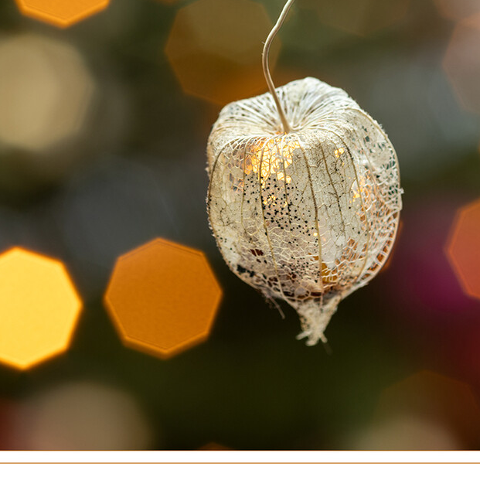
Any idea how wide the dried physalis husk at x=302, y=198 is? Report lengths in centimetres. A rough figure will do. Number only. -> 3
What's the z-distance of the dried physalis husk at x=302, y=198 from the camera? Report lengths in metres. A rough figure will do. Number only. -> 0.10
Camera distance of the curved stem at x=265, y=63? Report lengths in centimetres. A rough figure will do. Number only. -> 11
